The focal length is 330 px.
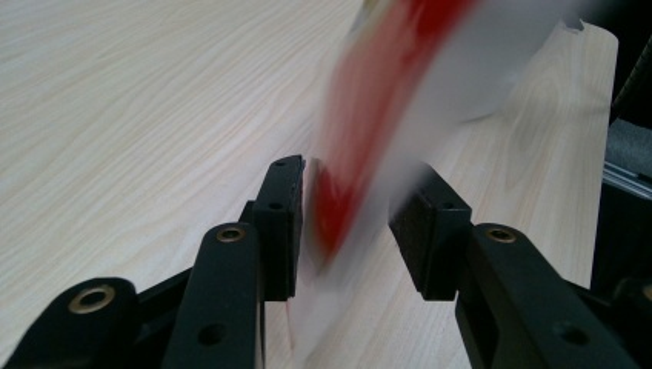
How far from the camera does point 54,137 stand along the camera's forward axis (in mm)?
244

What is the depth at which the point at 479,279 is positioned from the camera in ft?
0.224

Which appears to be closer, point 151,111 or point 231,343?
point 231,343

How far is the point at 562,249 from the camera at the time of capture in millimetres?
226

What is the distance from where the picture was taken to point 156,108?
27.1 centimetres

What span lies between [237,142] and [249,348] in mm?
225

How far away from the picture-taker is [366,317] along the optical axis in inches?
7.40

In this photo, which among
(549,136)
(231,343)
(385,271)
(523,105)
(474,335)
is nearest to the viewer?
(231,343)

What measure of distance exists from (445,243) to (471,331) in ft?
0.064

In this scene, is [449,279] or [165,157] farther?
[165,157]

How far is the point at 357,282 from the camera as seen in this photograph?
200mm

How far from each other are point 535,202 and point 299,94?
21.0cm

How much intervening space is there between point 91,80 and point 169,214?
0.163m

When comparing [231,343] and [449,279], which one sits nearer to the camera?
[231,343]

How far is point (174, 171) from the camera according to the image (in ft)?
0.773

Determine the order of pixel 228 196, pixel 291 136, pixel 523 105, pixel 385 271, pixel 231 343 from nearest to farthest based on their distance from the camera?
pixel 231 343 → pixel 385 271 → pixel 228 196 → pixel 291 136 → pixel 523 105

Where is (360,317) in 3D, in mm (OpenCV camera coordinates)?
(21, 76, 188)

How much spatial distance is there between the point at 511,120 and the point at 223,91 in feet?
0.854

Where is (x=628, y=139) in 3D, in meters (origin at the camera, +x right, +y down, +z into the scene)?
(1.159, -0.170, 1.260)

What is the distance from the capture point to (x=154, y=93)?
11.09 inches

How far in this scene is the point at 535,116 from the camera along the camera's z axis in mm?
311

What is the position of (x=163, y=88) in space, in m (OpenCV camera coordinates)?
(-0.139, -0.082, 0.286)

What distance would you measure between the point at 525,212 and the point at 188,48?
0.329 metres
